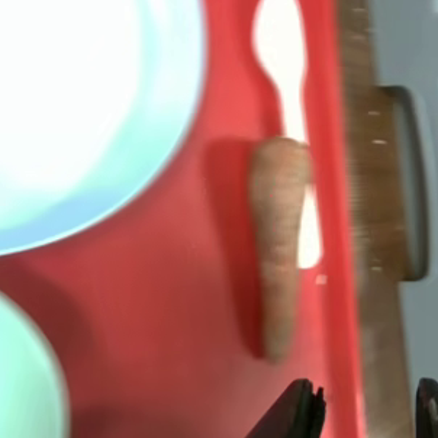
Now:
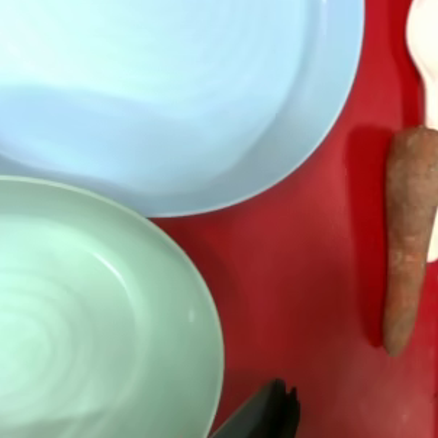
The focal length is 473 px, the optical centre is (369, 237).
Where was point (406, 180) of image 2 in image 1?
[268, 191]
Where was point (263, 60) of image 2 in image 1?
[95, 78]
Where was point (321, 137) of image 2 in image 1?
[164, 156]
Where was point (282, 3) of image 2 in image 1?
[111, 17]
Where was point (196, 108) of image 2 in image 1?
[17, 134]
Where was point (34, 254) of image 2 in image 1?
out of view
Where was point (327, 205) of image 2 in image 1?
[186, 223]
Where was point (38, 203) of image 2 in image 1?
out of view
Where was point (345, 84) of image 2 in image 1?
[192, 99]
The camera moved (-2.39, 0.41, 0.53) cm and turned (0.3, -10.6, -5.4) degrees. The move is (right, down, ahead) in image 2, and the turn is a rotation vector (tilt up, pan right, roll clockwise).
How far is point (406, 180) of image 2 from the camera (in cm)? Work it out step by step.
Same point in image 1: (268, 191)
Lens distortion: small
Without the rotation = (268, 191) rotated by (-0.3, 10.6, 5.4) degrees = (361, 189)
Shift in x = 361 − 406 = -45 px
Pixels from centre = 361 − 369 = -8 px
Depth = (focal length × move right − pixels from centre × move ahead) ÷ shift = (473 × (-2.39) − (-8) × 0.53) ÷ (-45) = (-1130.47 − (-4.24)) ÷ (-45) = -1126.23 ÷ (-45) = 25.0 cm
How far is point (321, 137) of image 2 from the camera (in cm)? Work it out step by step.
Same point in image 1: (164, 156)
Lens distortion: small
Without the rotation = (164, 156) rotated by (-0.3, 10.6, 5.4) degrees = (269, 149)
Shift in x = 269 − 321 = -52 px
Pixels from centre = 269 − 369 = -100 px
Depth = (focal length × move right − pixels from centre × move ahead) ÷ shift = (473 × (-2.39) − (-100) × 0.53) ÷ (-52) = (-1130.47 − (-53)) ÷ (-52) = -1077.47 ÷ (-52) = 20.7 cm
